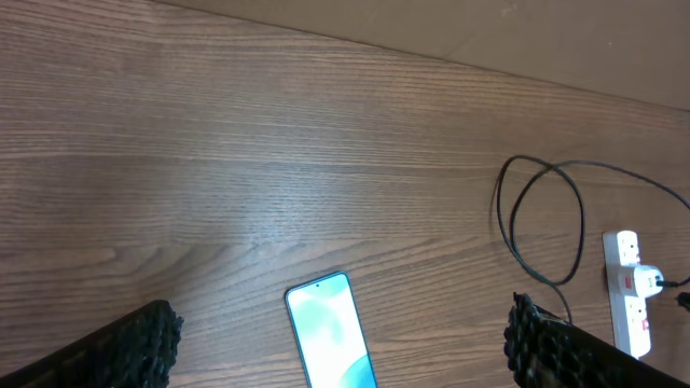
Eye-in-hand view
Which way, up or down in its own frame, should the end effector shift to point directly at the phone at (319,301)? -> down
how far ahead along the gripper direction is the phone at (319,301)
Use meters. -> 0.227 meters
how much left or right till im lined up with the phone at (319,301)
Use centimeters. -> 2.9 centimeters left
